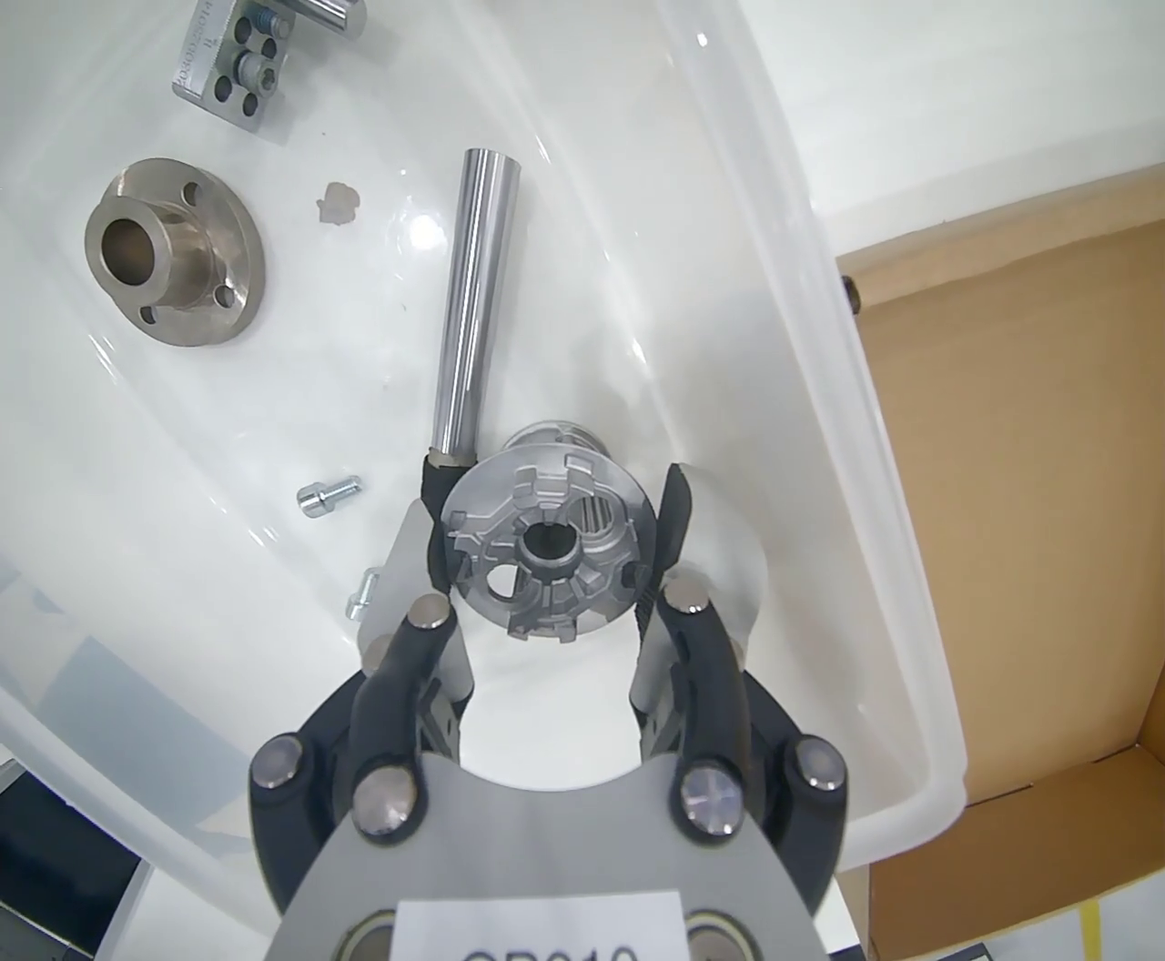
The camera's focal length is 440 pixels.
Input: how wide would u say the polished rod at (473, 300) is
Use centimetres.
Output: Looks like 1.6 centimetres.
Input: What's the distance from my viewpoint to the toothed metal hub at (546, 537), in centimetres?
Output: 11.3 centimetres.
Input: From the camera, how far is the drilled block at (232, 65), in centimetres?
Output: That's 10.7 centimetres.
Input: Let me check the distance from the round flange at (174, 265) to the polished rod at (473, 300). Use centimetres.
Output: Roughly 8.8 centimetres.
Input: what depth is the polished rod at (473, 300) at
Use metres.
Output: I'd estimate 0.138 metres.
